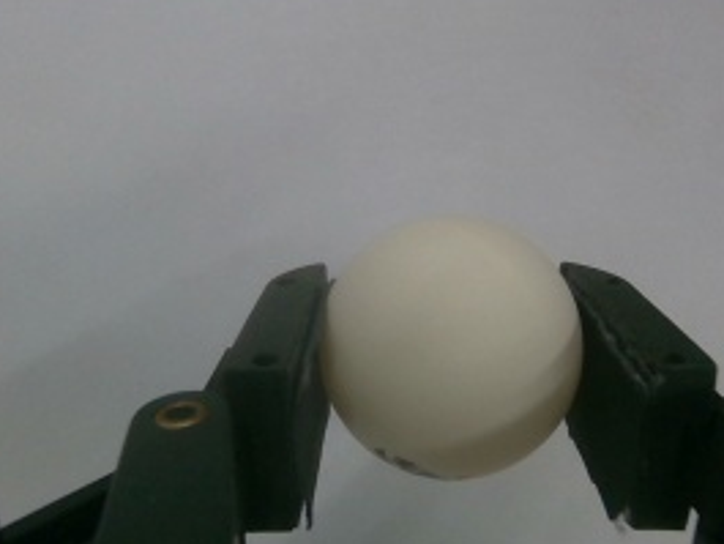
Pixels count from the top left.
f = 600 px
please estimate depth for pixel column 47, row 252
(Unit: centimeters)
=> 17.9 cm
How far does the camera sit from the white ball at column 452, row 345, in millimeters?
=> 66 mm
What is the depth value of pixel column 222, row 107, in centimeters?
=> 22.8 cm
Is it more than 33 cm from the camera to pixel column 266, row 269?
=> no
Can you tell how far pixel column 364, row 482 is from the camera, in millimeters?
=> 159 mm
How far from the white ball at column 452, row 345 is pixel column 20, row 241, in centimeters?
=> 16.0 cm
